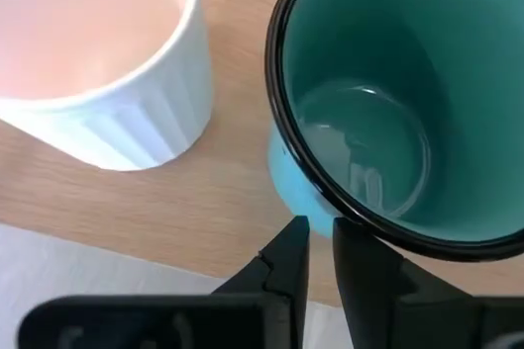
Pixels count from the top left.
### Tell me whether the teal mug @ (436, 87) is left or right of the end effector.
Right.

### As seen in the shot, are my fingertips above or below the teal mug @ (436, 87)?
Below.

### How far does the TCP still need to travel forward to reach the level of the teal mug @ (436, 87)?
64 mm.

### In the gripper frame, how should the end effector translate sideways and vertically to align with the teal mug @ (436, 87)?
59 mm right, 42 mm up.

